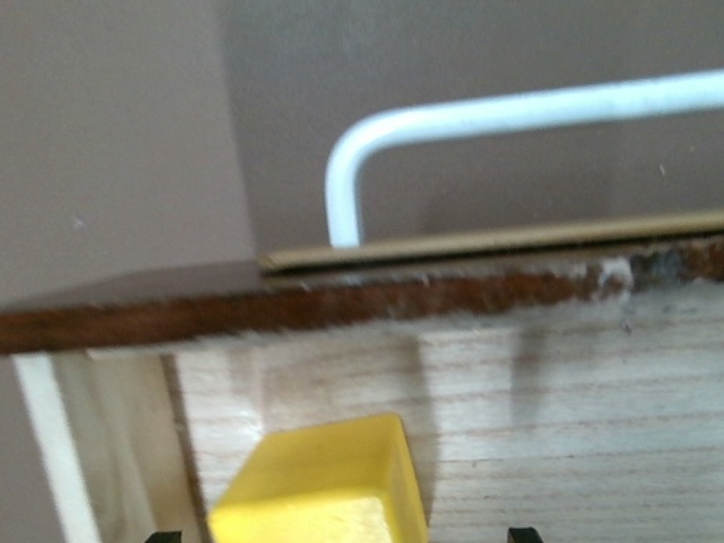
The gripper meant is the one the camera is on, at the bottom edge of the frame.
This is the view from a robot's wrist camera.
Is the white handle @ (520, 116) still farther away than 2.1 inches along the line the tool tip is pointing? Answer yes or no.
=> yes
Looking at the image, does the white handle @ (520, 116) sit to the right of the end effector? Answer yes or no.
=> yes
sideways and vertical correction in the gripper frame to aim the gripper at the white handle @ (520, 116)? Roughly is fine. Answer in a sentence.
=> Aligning the claw with the white handle @ (520, 116) in the gripper frame takes 7 centimeters to the right and 15 centimeters up.
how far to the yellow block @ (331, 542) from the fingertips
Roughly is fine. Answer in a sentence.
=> The distance from the fingertips to the yellow block @ (331, 542) is 3 centimeters.
